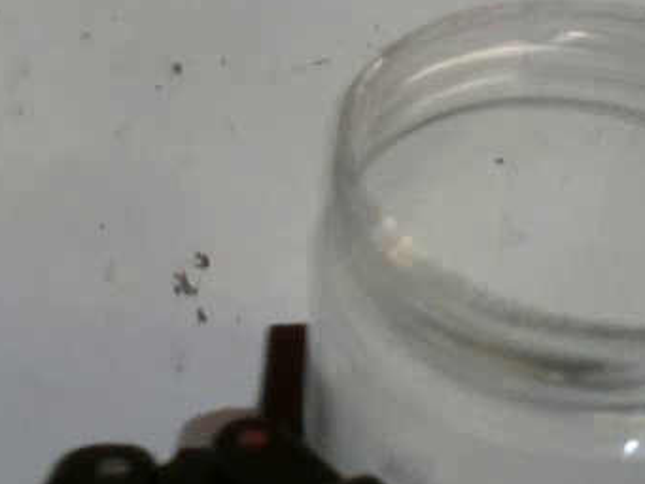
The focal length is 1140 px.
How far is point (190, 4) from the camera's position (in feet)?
1.400

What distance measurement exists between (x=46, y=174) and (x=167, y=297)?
0.062 meters

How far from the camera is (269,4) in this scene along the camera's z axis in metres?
0.432

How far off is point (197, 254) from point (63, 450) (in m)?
0.076

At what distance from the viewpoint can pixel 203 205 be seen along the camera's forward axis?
0.372m

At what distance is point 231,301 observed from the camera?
35.1 cm

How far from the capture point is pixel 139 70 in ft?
1.324

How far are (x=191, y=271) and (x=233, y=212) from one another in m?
0.027

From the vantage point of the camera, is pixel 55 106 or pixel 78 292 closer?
pixel 78 292

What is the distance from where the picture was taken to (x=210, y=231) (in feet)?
1.200

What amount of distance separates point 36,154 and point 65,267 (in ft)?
0.155

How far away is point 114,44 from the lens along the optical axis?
41.0 centimetres

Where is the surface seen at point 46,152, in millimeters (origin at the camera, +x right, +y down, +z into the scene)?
(-92, -30, 377)

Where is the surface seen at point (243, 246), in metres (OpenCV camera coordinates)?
(-0.025, 0.002, 0.363)

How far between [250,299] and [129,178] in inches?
2.39

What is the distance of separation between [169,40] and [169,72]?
0.016m

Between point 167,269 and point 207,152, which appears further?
point 207,152

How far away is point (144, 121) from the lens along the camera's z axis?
1.279 ft

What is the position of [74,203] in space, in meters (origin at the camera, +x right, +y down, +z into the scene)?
(-0.080, -0.012, 0.366)

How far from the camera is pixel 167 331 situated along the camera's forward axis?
1.122 ft
